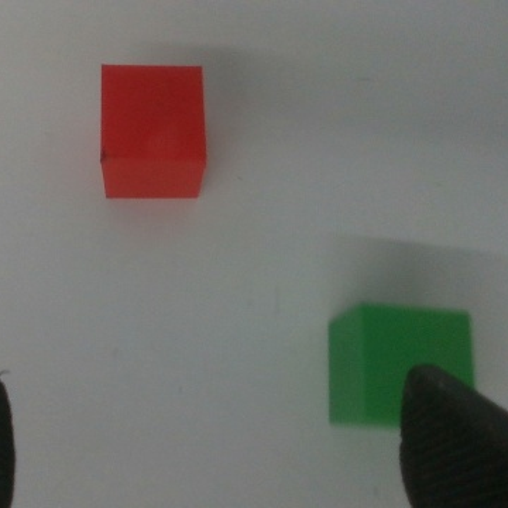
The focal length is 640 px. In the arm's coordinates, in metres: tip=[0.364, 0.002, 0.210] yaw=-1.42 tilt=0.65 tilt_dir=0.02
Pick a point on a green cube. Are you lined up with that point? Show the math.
Green cube: at (388, 337)
Spot straight below the gripper: (165, 421)
Offset right in the image ≈ 0.094 m
Offset up in the image ≈ 0.031 m
Image right, in the arm's axes = (cos(yaw), sin(yaw)) = (cos(-1.42), sin(-1.42)) = (0.150, -0.989)
Image up, in the arm's axes = (-sin(yaw), cos(yaw)) = (0.989, 0.150)
Move = offset right × image right + offset up × image up = 0.094 × (0.150, -0.989) + 0.031 × (0.989, 0.150) = (0.045, -0.088) m
Goal = tip + move = (0.364, 0.002) + (0.045, -0.088) = (0.409, -0.086) m
Length of the move = √(0.045² + (-0.088)²) = 0.099 m
Lined up (within 0.02 m)? 0.099 ≥ 0.02, so no
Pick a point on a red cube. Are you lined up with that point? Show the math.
Red cube: at (153, 105)
Spot straight below the gripper: (165, 421)
Offset right in the image ≈ -0.004 m
Offset up in the image ≈ 0.141 m
Image right, in the arm's axes = (cos(yaw), sin(yaw)) = (cos(-1.42), sin(-1.42)) = (0.150, -0.989)
Image up, in the arm's axes = (-sin(yaw), cos(yaw)) = (0.989, 0.150)
Move = offset right × image right + offset up × image up = -0.004 × (0.150, -0.989) + 0.141 × (0.989, 0.150) = (0.139, 0.025) m
Goal = tip + move = (0.364, 0.002) + (0.139, 0.025) = (0.503, 0.027) m
Length of the move = √(0.139² + 0.025²) = 0.141 m
Lined up (within 0.02 m)? 0.141 ≥ 0.02, so no
